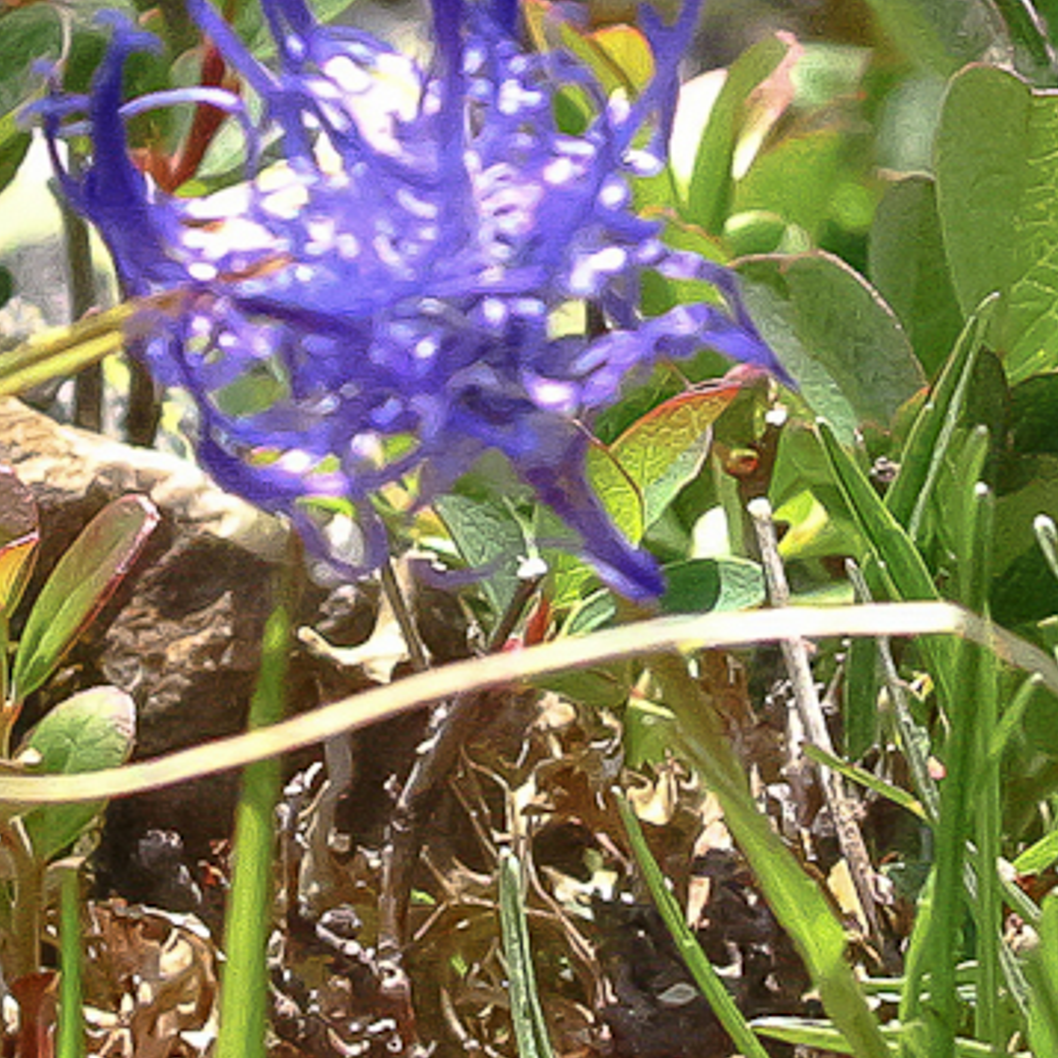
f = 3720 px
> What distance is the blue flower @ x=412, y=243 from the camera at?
127 millimetres from the camera.
